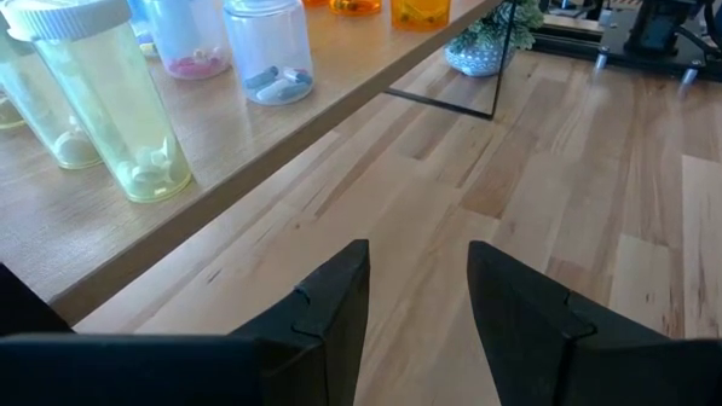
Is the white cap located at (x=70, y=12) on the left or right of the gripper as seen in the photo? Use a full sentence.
The lateral correction needed for the white cap located at (x=70, y=12) is to the left.

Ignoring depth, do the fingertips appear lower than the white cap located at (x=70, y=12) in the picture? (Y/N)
Y.

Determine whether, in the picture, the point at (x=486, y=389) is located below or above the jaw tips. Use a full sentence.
In the picture, the point at (x=486, y=389) is below the jaw tips.

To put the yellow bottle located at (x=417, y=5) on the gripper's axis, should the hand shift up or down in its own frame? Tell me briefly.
Shift up.

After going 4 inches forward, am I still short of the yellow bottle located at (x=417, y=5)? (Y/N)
Y

